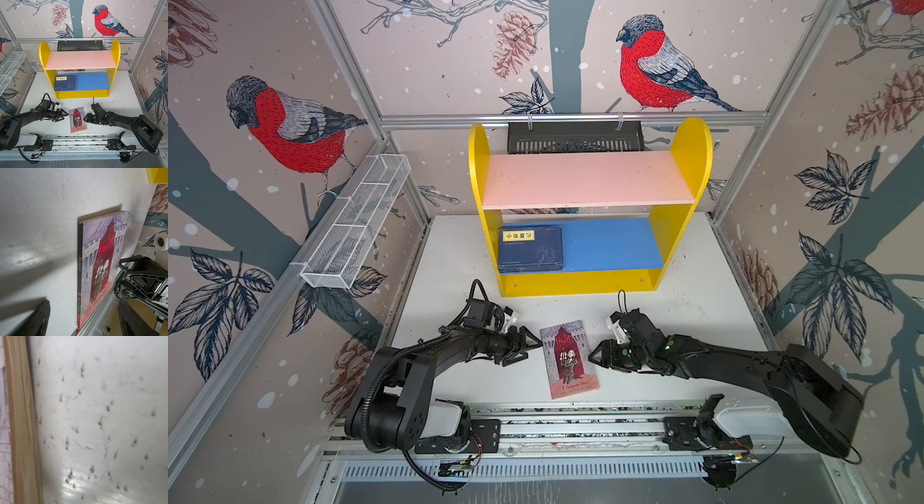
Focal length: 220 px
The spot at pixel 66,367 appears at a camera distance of 9.7 centimeters.
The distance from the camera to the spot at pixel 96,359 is 9.2 centimeters.
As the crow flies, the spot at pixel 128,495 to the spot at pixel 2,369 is 6.9 centimeters.
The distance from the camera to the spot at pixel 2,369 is 9.1 centimeters.
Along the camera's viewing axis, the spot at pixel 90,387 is 9.3 centimeters out.
